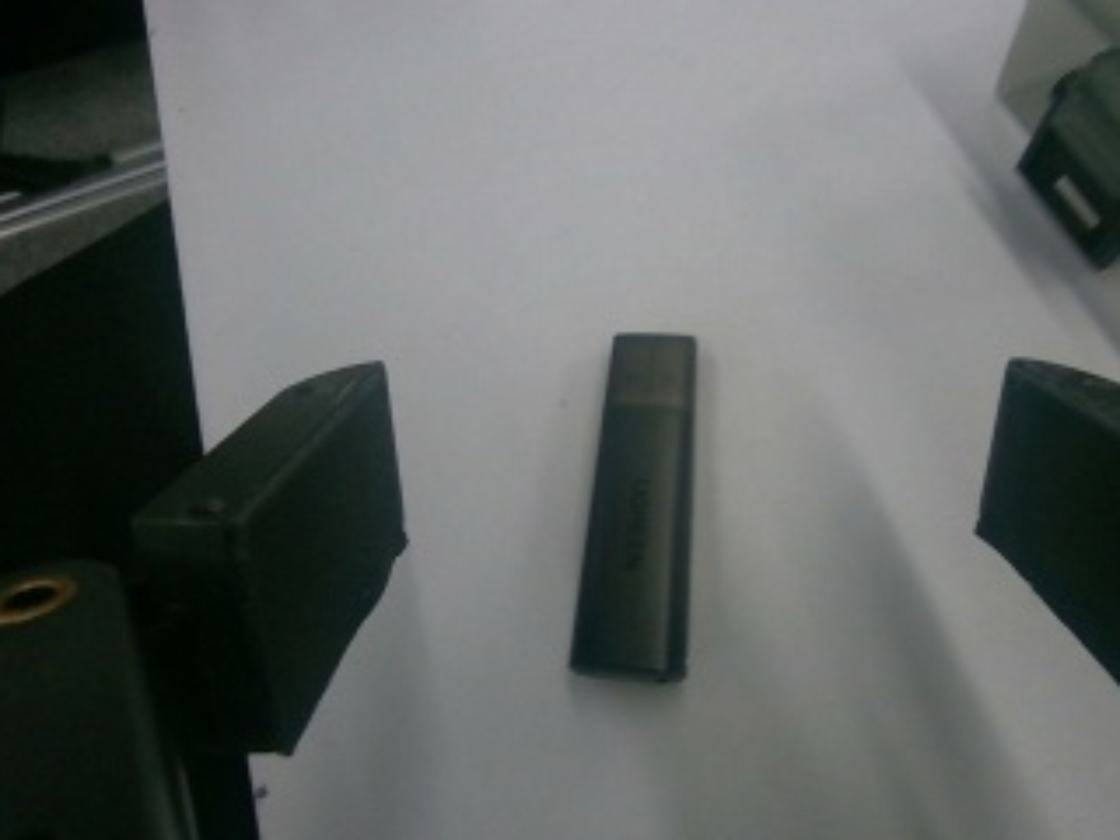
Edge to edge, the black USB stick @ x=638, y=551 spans 1.6 cm.
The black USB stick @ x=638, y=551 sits 12.3 cm from the camera.
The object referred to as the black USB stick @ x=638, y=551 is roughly 6.0 cm long.
